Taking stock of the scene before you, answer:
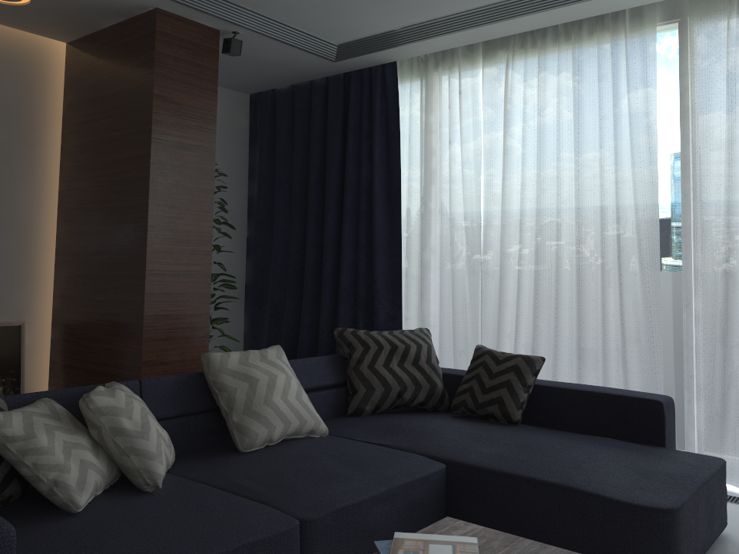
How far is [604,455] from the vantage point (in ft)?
9.27

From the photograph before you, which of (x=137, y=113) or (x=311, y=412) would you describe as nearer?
(x=311, y=412)

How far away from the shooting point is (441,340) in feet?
15.0

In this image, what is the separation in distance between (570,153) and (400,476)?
7.81 feet

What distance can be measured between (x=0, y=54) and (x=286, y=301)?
262cm

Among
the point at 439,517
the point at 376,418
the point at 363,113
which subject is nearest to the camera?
the point at 439,517

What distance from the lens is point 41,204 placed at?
14.8ft

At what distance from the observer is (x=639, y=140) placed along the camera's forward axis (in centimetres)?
378

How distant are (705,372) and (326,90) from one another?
3293 mm

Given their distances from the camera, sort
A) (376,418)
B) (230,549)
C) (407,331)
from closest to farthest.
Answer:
(230,549) → (376,418) → (407,331)

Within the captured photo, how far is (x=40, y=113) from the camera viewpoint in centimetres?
446

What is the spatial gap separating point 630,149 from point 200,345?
2.75 meters

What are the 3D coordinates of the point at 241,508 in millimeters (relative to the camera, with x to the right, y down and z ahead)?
(-399, 720, 2186)

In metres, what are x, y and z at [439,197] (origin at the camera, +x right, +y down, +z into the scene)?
(0.48, -0.54, 4.58)

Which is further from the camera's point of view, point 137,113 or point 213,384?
point 137,113

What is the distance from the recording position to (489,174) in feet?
14.3

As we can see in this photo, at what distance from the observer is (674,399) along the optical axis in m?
3.77

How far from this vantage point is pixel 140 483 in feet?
7.42

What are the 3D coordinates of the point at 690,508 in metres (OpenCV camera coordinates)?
(1.12, 0.80, 2.43)

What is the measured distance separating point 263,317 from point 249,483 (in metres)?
3.22

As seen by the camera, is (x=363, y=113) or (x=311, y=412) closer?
(x=311, y=412)

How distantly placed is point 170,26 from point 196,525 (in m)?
2.94

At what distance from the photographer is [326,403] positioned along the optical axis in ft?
11.5
